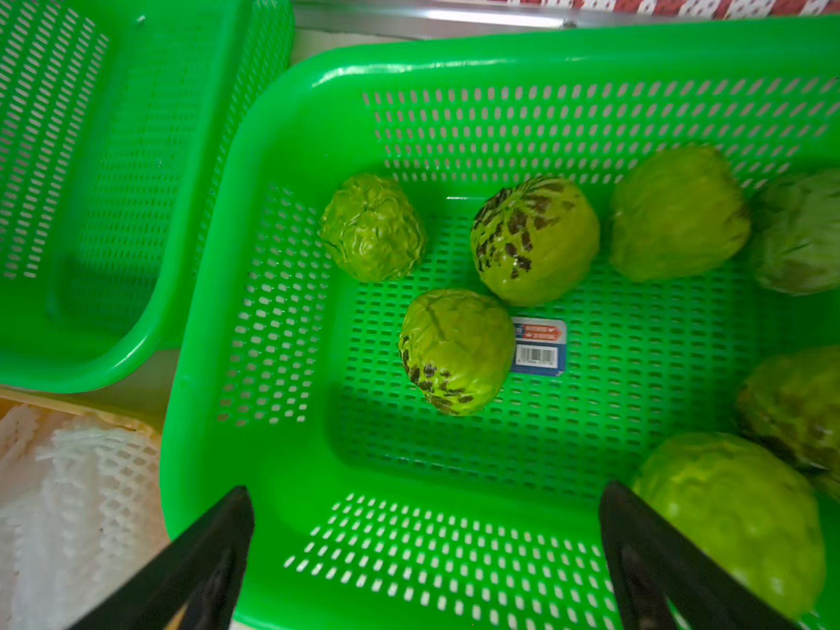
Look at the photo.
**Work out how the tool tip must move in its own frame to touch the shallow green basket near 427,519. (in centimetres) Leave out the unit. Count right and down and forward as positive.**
[0.4, 10.6, 7.1]

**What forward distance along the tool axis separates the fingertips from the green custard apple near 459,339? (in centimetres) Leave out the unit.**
9.3

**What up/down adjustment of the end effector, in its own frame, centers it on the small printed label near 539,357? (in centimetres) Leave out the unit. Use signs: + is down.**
4.2

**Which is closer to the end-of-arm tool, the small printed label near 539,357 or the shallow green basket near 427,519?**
shallow green basket

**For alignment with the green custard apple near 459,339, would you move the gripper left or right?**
right

